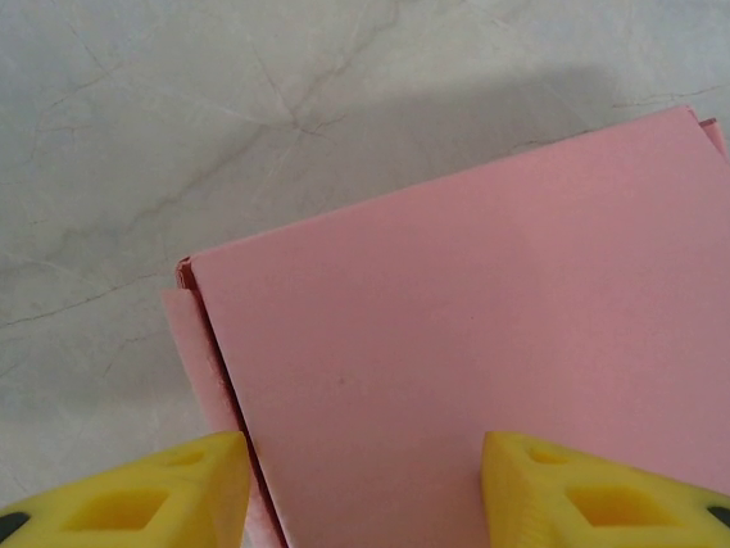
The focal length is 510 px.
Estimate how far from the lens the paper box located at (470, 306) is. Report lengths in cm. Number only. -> 11.0
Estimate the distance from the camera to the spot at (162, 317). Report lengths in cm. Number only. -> 13.8
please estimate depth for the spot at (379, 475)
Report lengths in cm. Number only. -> 9.7
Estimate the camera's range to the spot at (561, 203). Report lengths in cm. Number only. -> 12.2
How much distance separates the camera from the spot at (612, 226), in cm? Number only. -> 12.2
